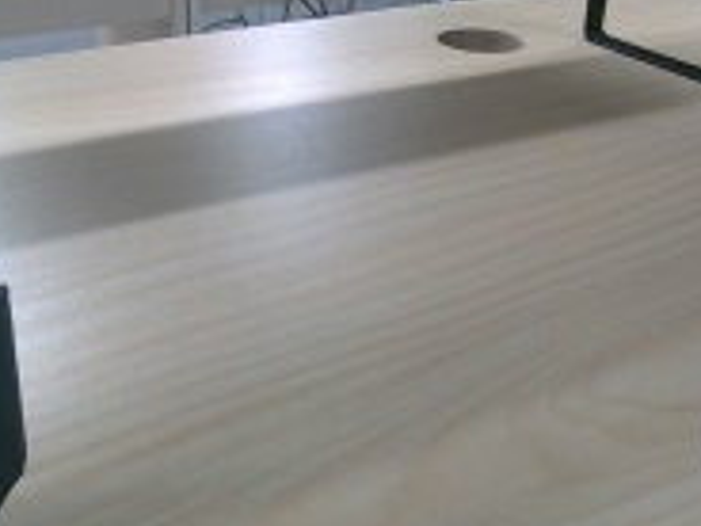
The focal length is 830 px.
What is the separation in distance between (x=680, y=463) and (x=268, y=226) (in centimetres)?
16.4

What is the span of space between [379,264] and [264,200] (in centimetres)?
6.4

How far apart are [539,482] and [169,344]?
11.2cm

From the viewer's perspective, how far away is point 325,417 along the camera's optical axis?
22.2 centimetres

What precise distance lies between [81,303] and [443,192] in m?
0.157

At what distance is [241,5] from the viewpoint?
149.4 centimetres

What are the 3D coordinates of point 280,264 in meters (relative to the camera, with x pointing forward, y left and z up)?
(0.290, 0.025, -0.001)

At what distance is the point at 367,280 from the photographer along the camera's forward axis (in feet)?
0.933

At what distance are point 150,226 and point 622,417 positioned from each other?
177 millimetres

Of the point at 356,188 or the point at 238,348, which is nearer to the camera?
the point at 238,348

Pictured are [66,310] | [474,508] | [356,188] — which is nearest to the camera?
[474,508]

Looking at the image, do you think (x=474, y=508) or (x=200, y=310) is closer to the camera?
(x=474, y=508)

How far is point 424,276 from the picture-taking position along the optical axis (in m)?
0.288

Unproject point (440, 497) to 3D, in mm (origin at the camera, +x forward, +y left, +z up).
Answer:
(199, -21, -56)

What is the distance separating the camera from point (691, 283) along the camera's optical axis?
29.2 cm

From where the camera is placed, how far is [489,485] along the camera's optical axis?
0.203m

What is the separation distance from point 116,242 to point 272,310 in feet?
0.238

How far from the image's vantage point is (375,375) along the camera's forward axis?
0.783ft

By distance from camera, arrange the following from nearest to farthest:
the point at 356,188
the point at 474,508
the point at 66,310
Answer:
1. the point at 474,508
2. the point at 66,310
3. the point at 356,188

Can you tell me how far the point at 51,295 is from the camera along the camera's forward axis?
266mm

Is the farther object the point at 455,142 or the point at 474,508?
the point at 455,142

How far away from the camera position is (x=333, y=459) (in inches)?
8.19

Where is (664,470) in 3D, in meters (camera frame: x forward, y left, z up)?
(0.212, -0.078, -0.052)
